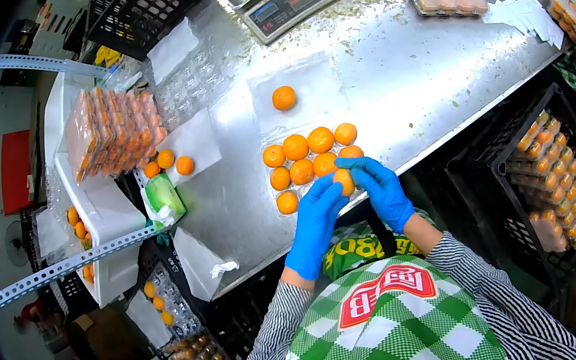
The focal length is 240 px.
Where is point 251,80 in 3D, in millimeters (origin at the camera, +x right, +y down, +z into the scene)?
(-100, -255, 583)

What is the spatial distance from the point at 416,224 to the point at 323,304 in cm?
18.3

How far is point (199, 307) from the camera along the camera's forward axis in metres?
0.613

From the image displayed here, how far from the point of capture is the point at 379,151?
492mm

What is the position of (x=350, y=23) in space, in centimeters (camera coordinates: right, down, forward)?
(13.5, -39.5, 49.9)

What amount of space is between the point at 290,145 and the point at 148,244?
54.4 cm

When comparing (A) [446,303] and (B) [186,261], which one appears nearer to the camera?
(A) [446,303]

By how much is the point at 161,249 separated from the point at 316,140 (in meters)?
0.560

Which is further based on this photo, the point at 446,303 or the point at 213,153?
the point at 213,153

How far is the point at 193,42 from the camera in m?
0.634

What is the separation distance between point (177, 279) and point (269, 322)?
0.413m

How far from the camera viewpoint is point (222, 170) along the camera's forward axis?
616mm

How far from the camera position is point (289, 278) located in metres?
0.362

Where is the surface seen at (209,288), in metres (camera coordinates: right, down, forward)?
(-0.247, 0.313, 0.646)

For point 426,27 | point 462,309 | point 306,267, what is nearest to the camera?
point 462,309

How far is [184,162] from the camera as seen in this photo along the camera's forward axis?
0.612 m

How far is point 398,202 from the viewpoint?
325mm

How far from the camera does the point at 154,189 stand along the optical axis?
0.613 m

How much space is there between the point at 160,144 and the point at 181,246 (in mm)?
307

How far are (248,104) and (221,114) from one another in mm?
83

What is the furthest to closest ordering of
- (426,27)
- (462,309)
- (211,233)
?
(211,233) → (426,27) → (462,309)

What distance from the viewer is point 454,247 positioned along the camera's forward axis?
293 mm
